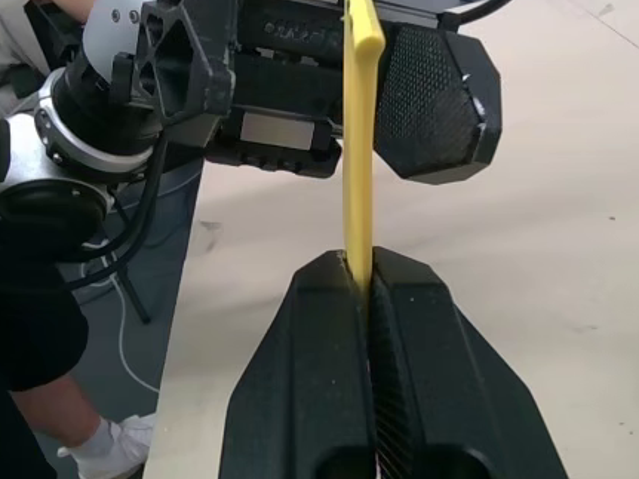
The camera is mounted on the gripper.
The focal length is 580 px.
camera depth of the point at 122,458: 113.3 cm.
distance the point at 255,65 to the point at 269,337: 10.4 cm.
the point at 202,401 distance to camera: 31.0 cm.
